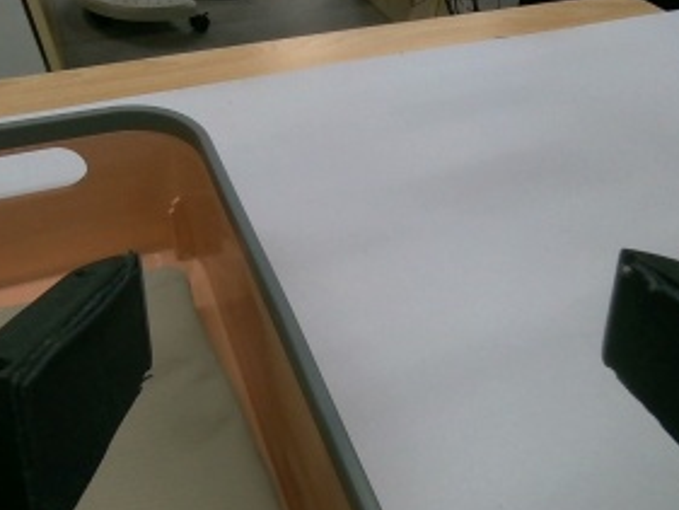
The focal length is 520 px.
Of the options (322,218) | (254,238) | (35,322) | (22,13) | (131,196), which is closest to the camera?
(35,322)

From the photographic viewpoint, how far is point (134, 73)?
0.452 metres

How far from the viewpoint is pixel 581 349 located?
274 mm

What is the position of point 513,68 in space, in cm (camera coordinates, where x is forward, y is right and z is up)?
(46.8, 15.5, 16.6)

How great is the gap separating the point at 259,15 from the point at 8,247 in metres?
1.804

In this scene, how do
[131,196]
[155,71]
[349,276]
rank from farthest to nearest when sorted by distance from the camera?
[155,71] → [349,276] → [131,196]

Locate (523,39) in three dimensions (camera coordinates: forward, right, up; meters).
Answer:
(0.510, 0.178, 0.210)

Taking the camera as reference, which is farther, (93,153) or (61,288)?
(93,153)

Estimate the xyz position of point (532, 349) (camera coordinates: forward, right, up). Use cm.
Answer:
(27.1, 9.8, -4.8)

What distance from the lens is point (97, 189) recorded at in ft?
0.820

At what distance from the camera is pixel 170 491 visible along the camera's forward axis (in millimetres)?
181

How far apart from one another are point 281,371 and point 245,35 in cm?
177.2

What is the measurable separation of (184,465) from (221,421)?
20 mm

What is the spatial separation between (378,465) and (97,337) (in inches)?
6.98

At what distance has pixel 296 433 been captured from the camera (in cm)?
17.6

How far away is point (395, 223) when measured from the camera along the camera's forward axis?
0.323 m

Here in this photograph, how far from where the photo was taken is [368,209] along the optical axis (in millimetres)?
330

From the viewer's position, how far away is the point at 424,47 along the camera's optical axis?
0.528m

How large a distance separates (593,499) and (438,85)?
32.6cm

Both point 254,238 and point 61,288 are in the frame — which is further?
point 254,238

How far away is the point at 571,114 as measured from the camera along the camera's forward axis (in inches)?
16.72

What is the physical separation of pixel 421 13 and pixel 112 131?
1690 mm

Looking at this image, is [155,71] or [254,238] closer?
[254,238]
